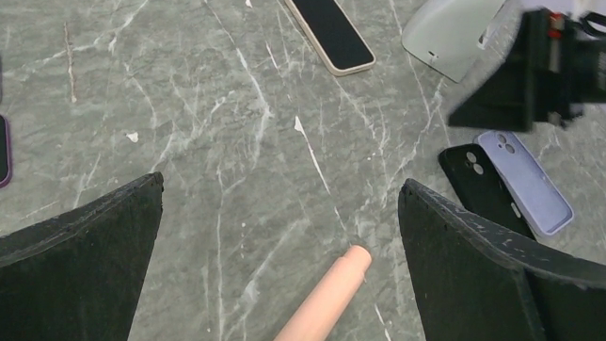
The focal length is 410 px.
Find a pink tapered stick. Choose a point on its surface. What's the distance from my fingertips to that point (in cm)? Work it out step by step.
Where the fingertips would meet: at (279, 185), depth ≈ 14.9 cm
Pink tapered stick: at (317, 309), depth ≈ 33.7 cm
Forward = object depth − fingertip depth = 33.7 − 14.9 = 18.8 cm
Right of the fingertips ≈ 2.4 cm
Down from the fingertips ≈ 12.6 cm
Straight-line distance = √(forward² + right² + down²) = √(18.8² + 2.4² + 12.6²) = 22.8 cm
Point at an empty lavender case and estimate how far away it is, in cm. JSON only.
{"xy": [524, 182], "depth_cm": 54.3}
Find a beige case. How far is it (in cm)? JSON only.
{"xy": [329, 28], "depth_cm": 55.6}
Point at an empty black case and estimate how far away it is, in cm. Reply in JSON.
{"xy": [474, 180], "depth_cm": 51.3}
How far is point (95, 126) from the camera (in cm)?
38.4
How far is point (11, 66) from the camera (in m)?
0.39
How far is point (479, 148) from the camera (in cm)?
54.2
